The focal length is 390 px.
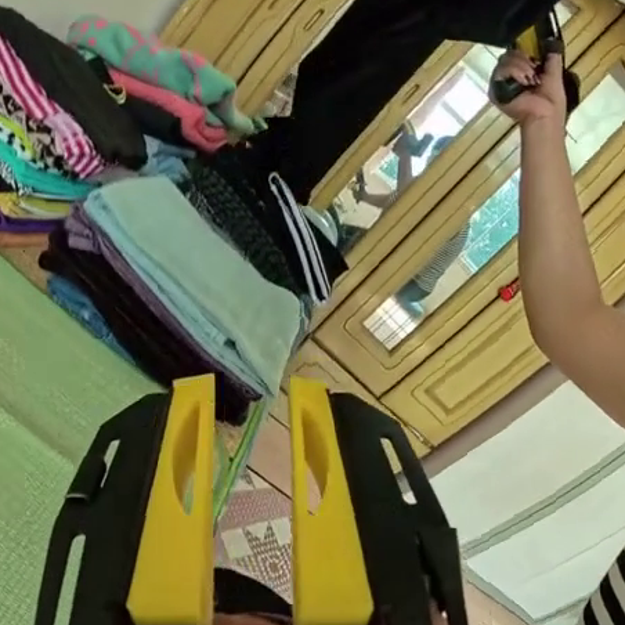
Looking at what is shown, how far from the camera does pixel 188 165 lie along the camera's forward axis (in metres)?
0.751

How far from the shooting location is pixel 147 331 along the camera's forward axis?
42.6cm

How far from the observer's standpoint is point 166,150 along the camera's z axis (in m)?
0.743

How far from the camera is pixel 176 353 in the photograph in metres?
0.431

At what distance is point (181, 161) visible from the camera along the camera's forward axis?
0.757 m

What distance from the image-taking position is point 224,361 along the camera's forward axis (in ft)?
1.386

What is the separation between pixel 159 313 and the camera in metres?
0.416

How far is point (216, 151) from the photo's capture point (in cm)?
81.3

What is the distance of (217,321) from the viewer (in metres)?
0.425
